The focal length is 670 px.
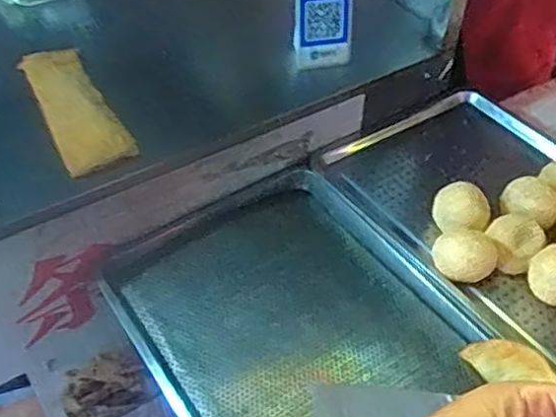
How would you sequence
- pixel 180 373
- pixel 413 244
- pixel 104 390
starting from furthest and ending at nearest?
pixel 104 390 → pixel 413 244 → pixel 180 373

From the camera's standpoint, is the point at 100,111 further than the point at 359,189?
No

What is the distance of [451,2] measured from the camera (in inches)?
46.92

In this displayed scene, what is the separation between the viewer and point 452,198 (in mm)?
1010

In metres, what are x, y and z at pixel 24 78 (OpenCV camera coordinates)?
(-0.403, -0.206, 1.070)

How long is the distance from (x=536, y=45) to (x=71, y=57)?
3.307 feet

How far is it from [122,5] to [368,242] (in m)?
0.670

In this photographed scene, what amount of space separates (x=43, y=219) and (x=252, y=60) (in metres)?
0.601

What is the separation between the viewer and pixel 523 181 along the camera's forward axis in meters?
1.043

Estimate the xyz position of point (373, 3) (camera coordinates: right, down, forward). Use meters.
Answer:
(0.201, -0.433, 1.410)

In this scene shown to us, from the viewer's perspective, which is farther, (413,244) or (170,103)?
(170,103)

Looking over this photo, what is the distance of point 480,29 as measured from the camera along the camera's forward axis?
1.504 metres

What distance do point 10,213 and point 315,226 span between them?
1.464ft

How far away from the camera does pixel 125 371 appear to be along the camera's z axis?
4.042ft

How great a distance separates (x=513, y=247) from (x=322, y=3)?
0.503 m

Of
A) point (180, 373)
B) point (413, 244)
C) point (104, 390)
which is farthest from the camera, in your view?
point (104, 390)

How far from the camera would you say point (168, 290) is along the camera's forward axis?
97.5 centimetres

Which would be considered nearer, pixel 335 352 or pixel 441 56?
pixel 335 352

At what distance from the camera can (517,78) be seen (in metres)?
1.564

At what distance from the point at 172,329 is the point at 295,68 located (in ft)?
1.671

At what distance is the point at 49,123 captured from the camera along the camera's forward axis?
984 mm

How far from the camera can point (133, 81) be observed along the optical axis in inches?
52.29

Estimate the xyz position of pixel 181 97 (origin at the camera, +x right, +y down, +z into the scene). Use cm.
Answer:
(-19.2, -22.3, 134.2)
